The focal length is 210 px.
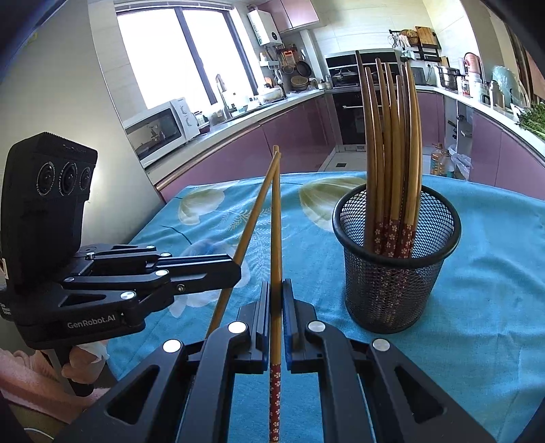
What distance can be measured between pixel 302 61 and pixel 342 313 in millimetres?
2944

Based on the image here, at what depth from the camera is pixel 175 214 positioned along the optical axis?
452mm

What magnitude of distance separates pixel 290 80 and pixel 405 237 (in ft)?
9.123

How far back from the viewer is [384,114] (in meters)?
0.122

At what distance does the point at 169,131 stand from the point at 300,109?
1.096 meters

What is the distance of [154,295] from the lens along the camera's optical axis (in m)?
0.087

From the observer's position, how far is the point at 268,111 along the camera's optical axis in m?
1.102

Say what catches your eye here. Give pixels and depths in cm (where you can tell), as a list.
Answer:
- round black wire-mesh holder [397, 273]
- white microwave [160, 128]: 75.6 cm

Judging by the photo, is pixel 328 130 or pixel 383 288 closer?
pixel 383 288

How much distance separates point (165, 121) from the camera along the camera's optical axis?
2.512 ft

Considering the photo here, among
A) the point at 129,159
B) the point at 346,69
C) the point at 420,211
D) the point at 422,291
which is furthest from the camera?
the point at 346,69

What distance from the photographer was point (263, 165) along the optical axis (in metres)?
1.120

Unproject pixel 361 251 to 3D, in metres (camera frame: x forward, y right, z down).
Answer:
(0.102, 0.045, 0.008)

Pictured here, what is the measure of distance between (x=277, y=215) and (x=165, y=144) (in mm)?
925

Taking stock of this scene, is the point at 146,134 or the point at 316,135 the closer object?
the point at 146,134

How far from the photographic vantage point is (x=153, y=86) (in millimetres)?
1001

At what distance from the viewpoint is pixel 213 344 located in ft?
0.217

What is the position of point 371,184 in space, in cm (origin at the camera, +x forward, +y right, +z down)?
(14.0, 7.2, -3.8)
